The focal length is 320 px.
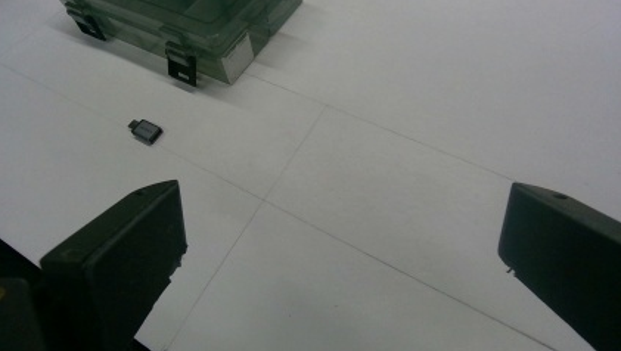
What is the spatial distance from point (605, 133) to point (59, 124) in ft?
1.40

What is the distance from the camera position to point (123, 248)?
2.52 inches

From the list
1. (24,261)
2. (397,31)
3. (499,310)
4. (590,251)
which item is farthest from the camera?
(397,31)

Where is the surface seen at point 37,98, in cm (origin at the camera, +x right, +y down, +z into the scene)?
(-23.7, -6.7, 27.7)

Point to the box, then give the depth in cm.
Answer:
[189, 27], 23.3 cm

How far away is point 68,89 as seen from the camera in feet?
0.92

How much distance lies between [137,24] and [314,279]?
24.0cm

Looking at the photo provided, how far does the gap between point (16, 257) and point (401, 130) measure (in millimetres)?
280

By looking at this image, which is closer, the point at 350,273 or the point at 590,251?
the point at 590,251

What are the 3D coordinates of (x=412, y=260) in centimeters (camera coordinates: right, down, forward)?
(6.3, 5.3, 19.9)

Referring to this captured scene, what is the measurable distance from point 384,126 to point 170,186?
0.628 ft

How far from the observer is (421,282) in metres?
0.19

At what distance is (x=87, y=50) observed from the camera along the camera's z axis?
0.30m

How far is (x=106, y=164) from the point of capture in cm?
24.2

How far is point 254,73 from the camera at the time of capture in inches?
10.91

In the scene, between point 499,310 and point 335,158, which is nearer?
point 499,310

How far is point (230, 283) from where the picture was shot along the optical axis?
0.20 m

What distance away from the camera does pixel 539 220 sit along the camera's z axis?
0.254 feet
